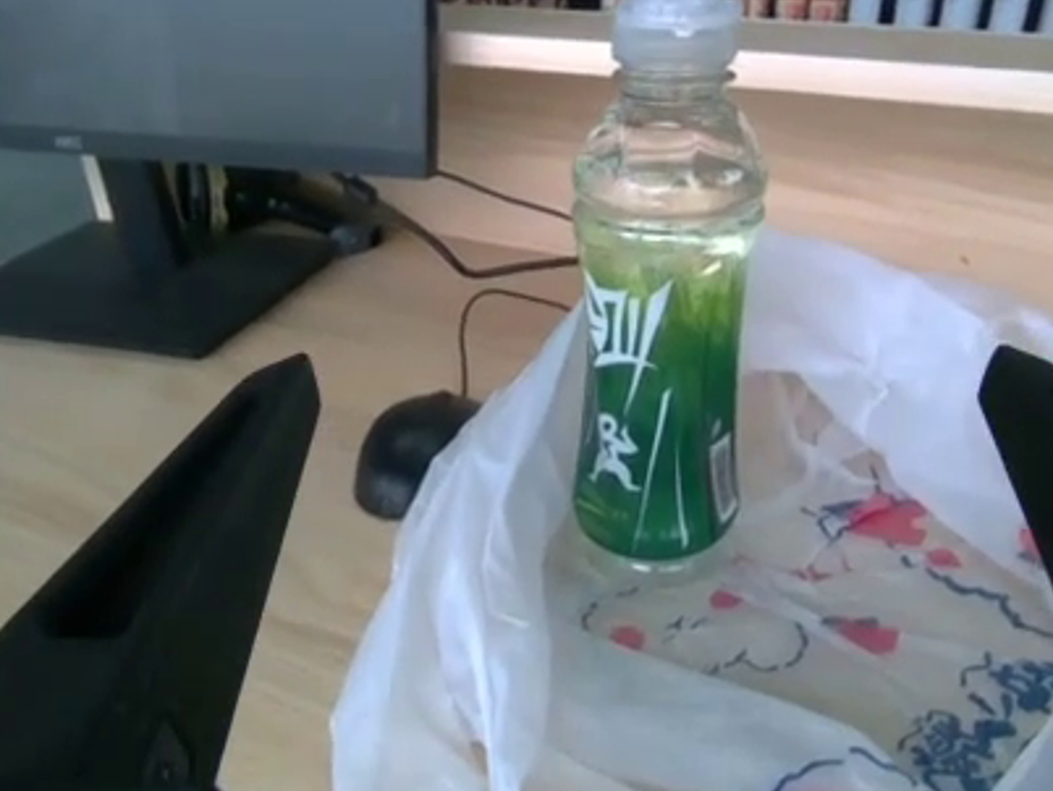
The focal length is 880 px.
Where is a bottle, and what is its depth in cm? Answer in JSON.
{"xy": [669, 168], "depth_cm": 26.9}
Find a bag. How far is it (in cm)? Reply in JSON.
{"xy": [834, 698], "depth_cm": 31.2}
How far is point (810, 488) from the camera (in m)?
0.412
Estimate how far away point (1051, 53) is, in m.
0.421
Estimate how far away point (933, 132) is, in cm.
52.2
